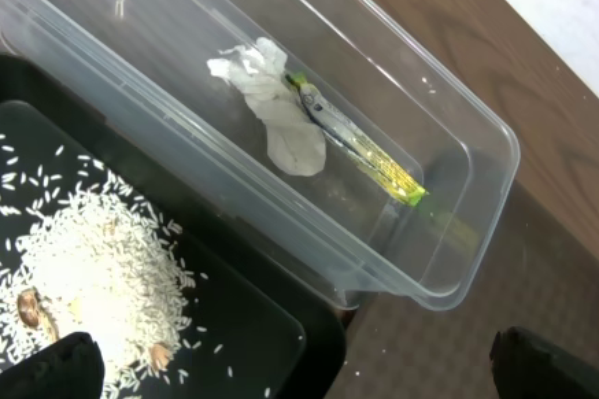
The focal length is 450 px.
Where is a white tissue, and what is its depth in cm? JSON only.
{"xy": [252, 70], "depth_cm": 29.9}
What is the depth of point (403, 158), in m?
0.358
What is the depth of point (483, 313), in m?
0.373
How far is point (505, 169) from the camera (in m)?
0.278
